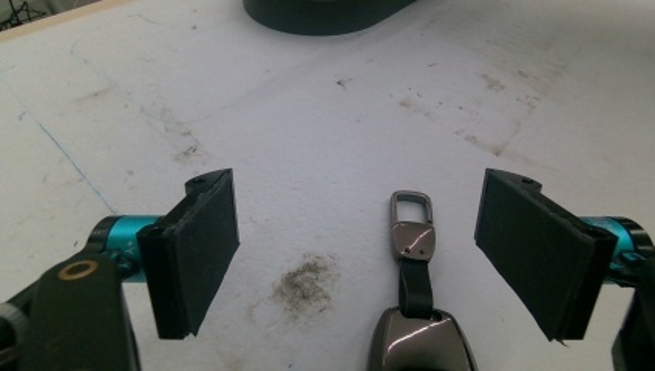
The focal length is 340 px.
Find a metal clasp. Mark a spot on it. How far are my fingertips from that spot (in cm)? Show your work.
Where the fingertips would meet: at (356, 207), depth ≈ 11.4 cm
Metal clasp: at (413, 234), depth ≈ 16.4 cm
Ahead = object depth - fingertip depth = 16.4 - 11.4 = 5.0 cm
Right of the fingertips ≈ 3.2 cm
Down from the fingertips ≈ 1.6 cm
Distance = sqrt(ahead^2 + right^2 + down^2) = sqrt(5.0^2 + 3.2^2 + 1.6^2) = 6.1 cm
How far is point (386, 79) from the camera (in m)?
0.258
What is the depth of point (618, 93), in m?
0.253
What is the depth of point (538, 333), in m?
0.143
